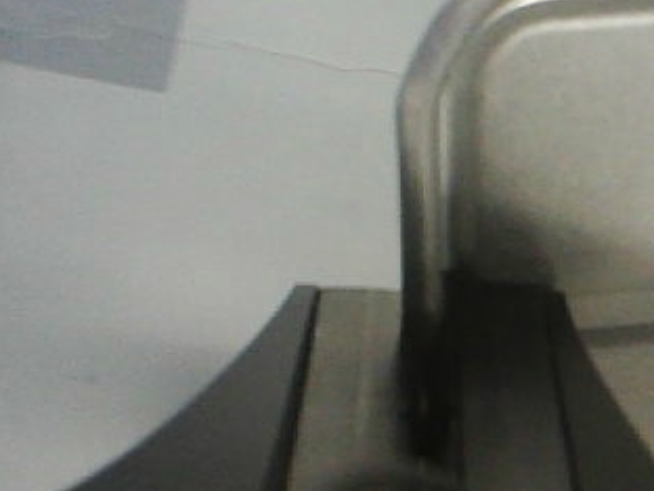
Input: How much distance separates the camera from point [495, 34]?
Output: The depth is 11.1 cm.
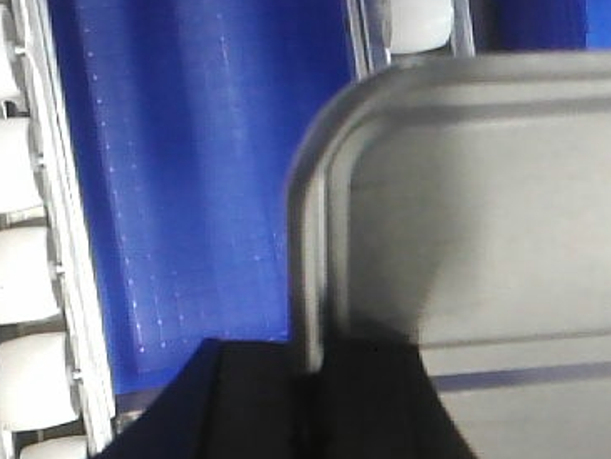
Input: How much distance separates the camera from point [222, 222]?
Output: The depth is 78.1 cm.
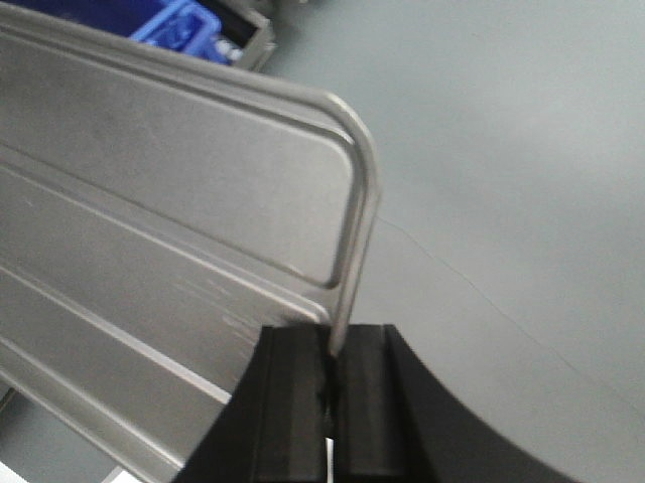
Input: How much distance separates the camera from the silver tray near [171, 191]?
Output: The depth is 11.7 cm.
